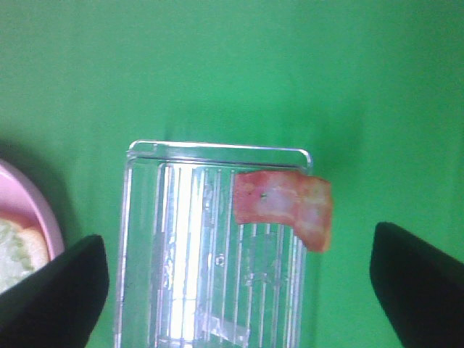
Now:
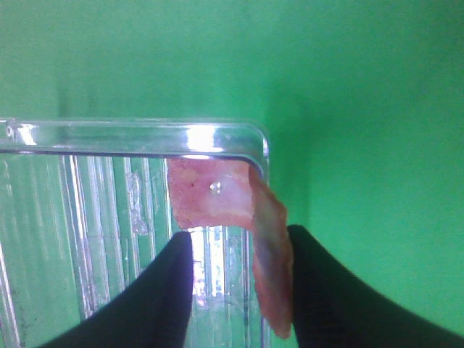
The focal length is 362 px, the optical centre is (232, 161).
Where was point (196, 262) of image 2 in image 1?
[243, 250]
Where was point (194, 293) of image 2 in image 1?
[239, 272]
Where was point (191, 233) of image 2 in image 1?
[242, 229]
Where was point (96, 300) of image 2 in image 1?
[165, 276]
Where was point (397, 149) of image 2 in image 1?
[379, 178]
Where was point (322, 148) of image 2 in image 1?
[334, 175]
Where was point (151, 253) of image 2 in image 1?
[213, 242]
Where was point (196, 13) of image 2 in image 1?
[263, 90]
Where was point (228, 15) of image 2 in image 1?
[282, 93]
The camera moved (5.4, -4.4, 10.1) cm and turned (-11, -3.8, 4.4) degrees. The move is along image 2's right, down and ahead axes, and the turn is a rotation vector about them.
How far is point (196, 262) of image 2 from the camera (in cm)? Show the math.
Same point in image 1: (243, 250)
Lens distortion: small
Corrected for the turn = (243, 250) rotated by (11, 3.8, -4.4) degrees = (271, 177)
Shift in y = 177 − 262 = -85 px
Pixels from centre = 177 − 161 = 16 px
Depth = (focal length × move down − pixels from centre × move ahead) / shift = (362 × (-4.4) − 16 × 10.1) / (-85) = (-1592.8 − 161.6) / (-85) = -1754.4 / (-85) = 20.6 cm
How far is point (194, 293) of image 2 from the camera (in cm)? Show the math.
Same point in image 1: (239, 272)
Lens distortion: small
Corrected for the turn = (239, 272) rotated by (11, 3.8, -4.4) degrees = (268, 198)
Shift in y = 198 − 293 = -95 px
Pixels from centre = 198 − 161 = 37 px
Depth = (focal length × move down − pixels from centre × move ahead) / shift = (362 × (-4.4) − 37 × 10.1) / (-95) = (-1592.8 − 373.7) / (-95) = -1966.5 / (-95) = 20.7 cm
